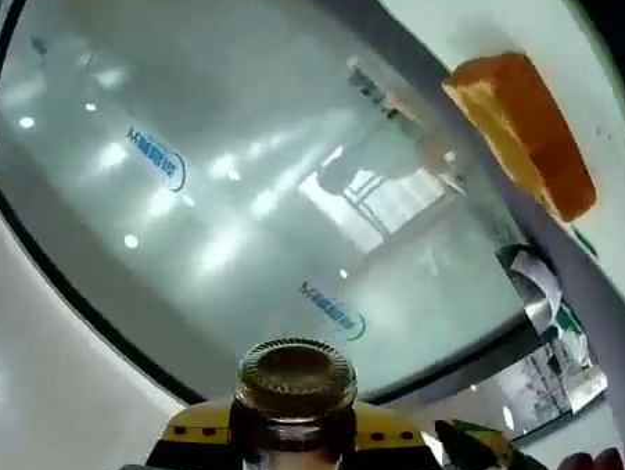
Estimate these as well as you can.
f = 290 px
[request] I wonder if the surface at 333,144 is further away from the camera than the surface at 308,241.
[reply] no
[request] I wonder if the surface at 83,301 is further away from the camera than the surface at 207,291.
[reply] yes
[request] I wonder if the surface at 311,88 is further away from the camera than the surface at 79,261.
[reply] no
